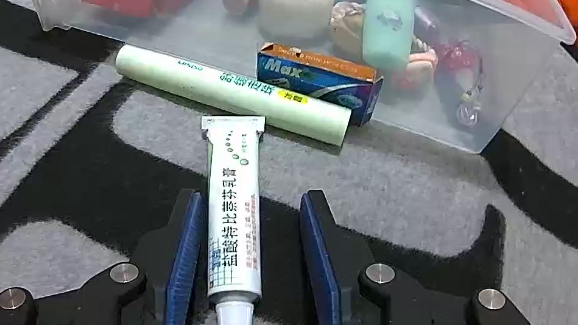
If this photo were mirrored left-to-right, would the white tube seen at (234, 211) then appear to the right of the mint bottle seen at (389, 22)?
yes
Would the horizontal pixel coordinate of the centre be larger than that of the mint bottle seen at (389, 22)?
no
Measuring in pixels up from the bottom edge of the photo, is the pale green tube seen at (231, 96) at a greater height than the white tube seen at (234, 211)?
yes
